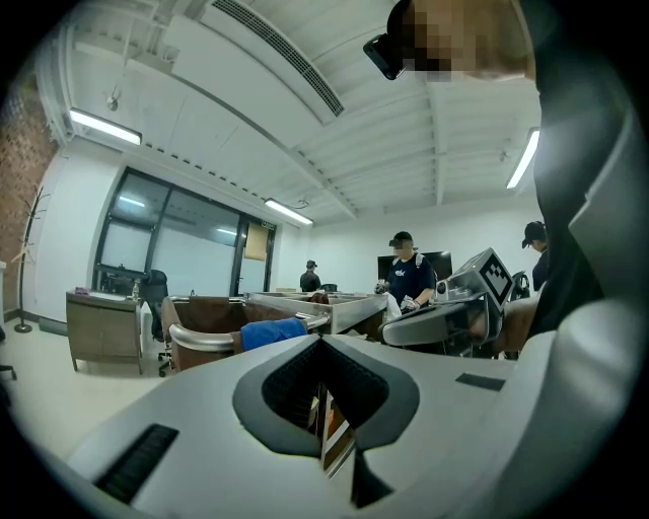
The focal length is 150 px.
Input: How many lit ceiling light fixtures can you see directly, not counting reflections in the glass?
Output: I can see three lit ceiling light fixtures.
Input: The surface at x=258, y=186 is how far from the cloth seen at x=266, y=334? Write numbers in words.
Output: three hundred thirty-six centimetres
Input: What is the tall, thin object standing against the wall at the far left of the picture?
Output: A coat rack
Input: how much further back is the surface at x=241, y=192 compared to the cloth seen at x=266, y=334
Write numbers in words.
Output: two hundred seventy-seven centimetres
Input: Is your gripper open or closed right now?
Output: My gripper looks open, with a gap between its dark jaws.
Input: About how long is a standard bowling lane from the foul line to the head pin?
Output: About 18 metres (60 feet)
